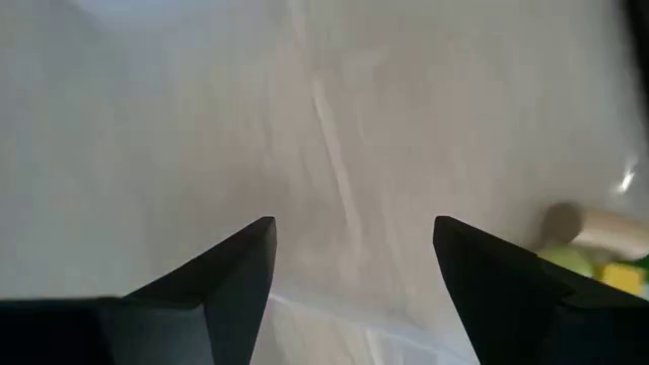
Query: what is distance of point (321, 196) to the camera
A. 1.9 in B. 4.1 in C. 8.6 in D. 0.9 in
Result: C
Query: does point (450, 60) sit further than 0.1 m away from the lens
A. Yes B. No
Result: A
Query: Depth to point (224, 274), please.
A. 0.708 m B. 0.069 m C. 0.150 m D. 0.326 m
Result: B
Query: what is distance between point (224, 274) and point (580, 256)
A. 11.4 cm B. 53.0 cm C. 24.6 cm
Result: C
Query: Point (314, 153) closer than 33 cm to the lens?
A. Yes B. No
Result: A
